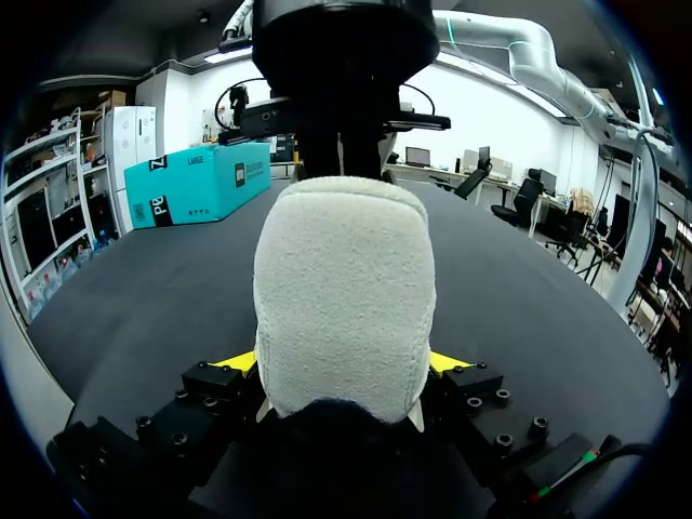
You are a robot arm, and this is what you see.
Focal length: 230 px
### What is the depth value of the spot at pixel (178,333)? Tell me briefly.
The camera is 15.0 centimetres from the spot at pixel (178,333).

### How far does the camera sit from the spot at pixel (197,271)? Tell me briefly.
Its depth is about 23.5 centimetres.

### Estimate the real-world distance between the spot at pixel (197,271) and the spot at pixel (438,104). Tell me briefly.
Best guess: 357.8 centimetres.

